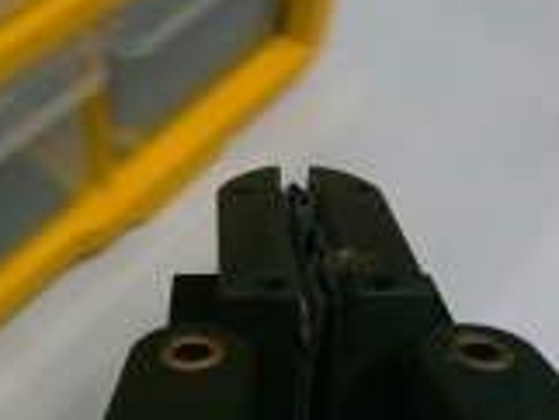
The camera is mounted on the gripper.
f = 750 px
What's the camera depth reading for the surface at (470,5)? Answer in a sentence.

That's 41.7 cm.

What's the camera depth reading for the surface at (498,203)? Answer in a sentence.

That's 33.6 cm.

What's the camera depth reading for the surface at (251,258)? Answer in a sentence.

That's 8.7 cm.

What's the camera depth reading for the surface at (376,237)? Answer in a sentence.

That's 9.2 cm.

